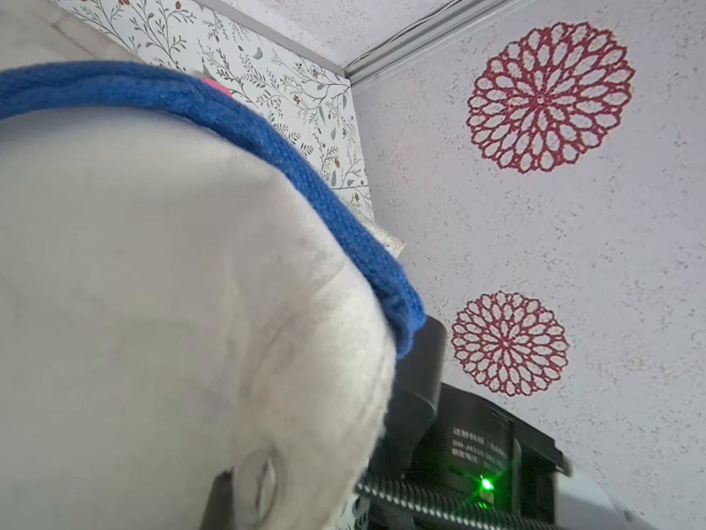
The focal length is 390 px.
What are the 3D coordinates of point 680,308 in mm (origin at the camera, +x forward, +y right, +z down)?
(660, 421, 56)

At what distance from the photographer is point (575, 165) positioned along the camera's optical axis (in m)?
0.70

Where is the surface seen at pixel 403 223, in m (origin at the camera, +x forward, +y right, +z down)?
(0.839, 0.089, -0.077)

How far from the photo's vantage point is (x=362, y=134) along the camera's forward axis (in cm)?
85.1

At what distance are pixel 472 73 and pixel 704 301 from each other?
444 mm

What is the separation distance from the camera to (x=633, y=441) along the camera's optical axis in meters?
0.70

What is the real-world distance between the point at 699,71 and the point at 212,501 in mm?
766

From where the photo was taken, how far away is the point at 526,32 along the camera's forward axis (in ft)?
2.34

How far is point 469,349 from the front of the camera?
31.57 inches

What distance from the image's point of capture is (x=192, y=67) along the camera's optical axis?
1.372 ft

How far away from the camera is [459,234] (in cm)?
79.3

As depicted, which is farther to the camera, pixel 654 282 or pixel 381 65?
pixel 381 65

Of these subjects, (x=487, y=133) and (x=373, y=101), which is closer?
(x=487, y=133)

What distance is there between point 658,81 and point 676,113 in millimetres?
46

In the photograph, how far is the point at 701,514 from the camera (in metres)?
0.67

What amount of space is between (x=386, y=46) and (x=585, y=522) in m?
0.75

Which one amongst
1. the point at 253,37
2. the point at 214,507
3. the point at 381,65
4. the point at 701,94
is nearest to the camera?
the point at 214,507

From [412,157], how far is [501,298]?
0.29 m

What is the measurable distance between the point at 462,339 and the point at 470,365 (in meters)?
0.04

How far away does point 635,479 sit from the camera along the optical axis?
69.8 cm

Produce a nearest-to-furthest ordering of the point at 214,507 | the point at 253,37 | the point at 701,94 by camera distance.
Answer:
1. the point at 214,507
2. the point at 253,37
3. the point at 701,94

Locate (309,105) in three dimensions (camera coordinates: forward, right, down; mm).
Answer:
(624, -73, -234)

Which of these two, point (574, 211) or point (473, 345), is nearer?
point (574, 211)
